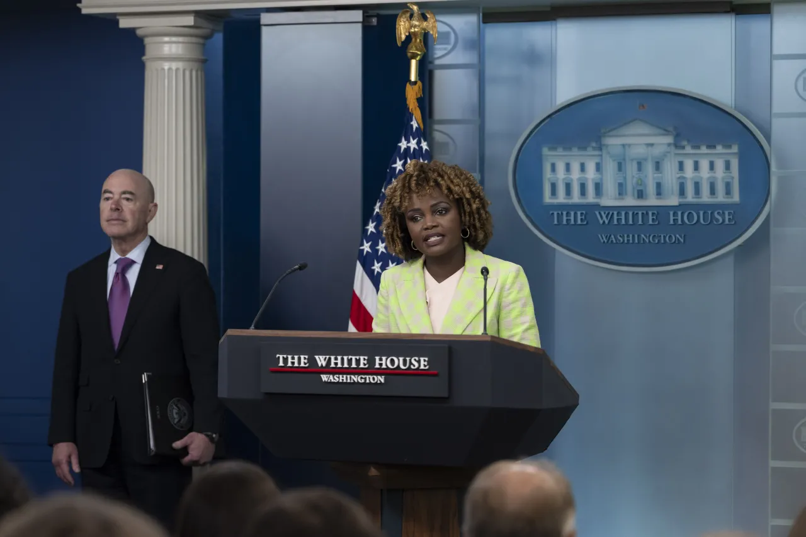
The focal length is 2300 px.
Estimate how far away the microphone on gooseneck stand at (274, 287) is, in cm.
584.0
